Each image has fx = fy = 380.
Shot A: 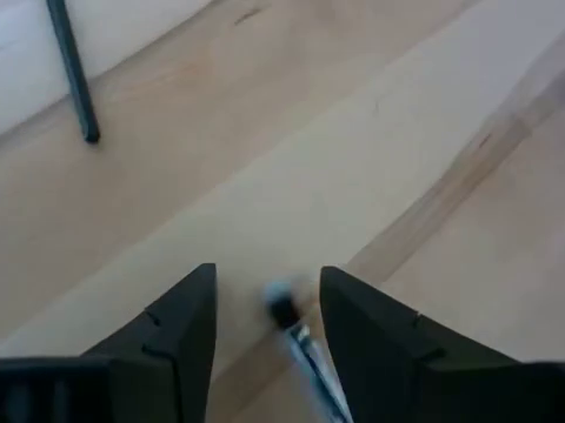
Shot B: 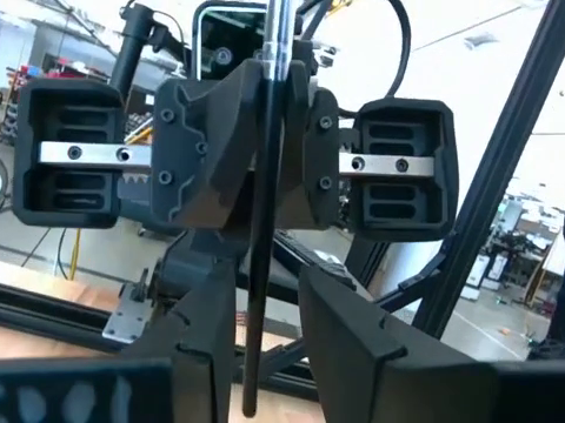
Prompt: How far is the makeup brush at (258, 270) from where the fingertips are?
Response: It's 0.6 cm.

